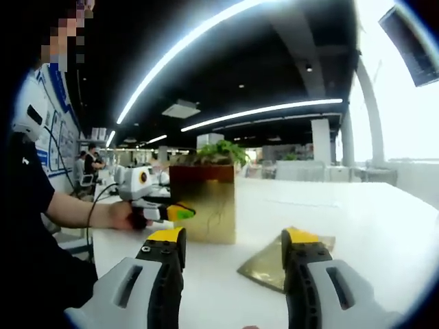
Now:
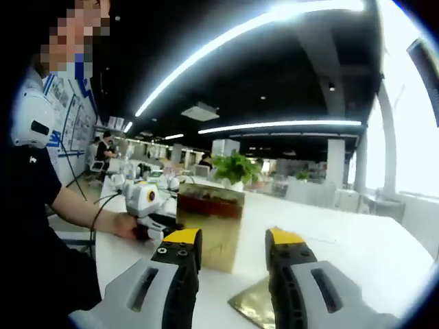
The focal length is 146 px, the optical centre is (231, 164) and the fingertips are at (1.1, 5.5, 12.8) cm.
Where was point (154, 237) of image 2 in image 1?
[150, 217]
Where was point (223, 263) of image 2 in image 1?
[224, 236]
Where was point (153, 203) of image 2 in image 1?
[145, 185]
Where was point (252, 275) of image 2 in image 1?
[257, 242]
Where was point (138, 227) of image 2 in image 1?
[134, 211]
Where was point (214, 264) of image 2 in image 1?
[213, 238]
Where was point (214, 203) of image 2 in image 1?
[207, 167]
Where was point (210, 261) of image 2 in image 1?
[208, 235]
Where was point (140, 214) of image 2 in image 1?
[134, 197]
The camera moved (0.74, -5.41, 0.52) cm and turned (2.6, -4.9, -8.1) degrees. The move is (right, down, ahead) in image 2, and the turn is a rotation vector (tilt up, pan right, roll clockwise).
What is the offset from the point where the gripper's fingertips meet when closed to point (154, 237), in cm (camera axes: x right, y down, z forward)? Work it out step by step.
Match in image 1: (150, 217)
Lens distortion: too large to triangulate
Depth ≈ 22.6 cm
Right of the camera ≈ -14.7 cm
Down from the camera ≈ 14.1 cm
From the fingertips = (right, down, depth) − fingertips = (-14.7, 14.1, 22.6) − (1.1, 5.5, 12.8) = (-15.8, 8.6, 9.8) cm
Would closing now pinch that exact spot? no
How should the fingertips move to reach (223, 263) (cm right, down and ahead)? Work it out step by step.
Match in image 1: (224, 236)
Lens distortion: too large to triangulate
Depth ≈ 23.2 cm
Right of the camera ≈ -1.4 cm
Down from the camera ≈ 19.1 cm
From the fingertips = (right, down, depth) − fingertips = (-1.4, 19.1, 23.2) − (1.1, 5.5, 12.8) = (-2.5, 13.6, 10.4) cm
Would closing now pinch that exact spot? no
